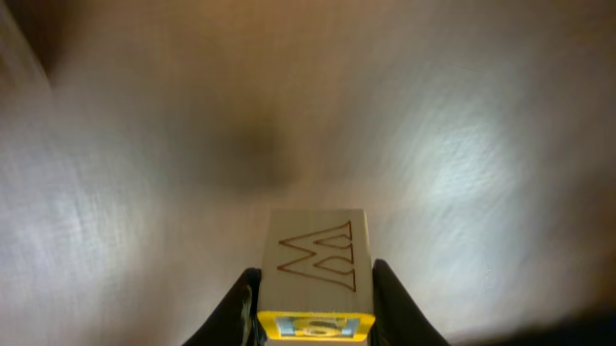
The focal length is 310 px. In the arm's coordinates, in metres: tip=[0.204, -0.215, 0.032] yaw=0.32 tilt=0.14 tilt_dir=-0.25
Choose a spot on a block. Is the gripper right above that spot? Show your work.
Block: pixel (315, 289)
Spot straight below the gripper: (305, 283)
Error right in the picture ≈ 0.001 m
Error up in the picture ≈ 0.012 m
Picture right, in the arm's axes = (cos(yaw), sin(yaw)) = (cos(0.32), sin(0.32)) = (0.949, 0.315)
Picture up, in the arm's axes = (-sin(yaw), cos(yaw)) = (-0.315, 0.949)
Move = error right × picture right + error up × picture up = 0.001 × (0.949, 0.315) + 0.012 × (-0.315, 0.949) = (-0.003, 0.012) m
New position = tip + move = (0.204, -0.215) + (-0.003, 0.012) = (0.201, -0.203) m
Distance to move = √((-0.003)² + 0.012²) = 0.012 m
Lined up (within 0.02 m)? 0.012 < 0.02, so yes
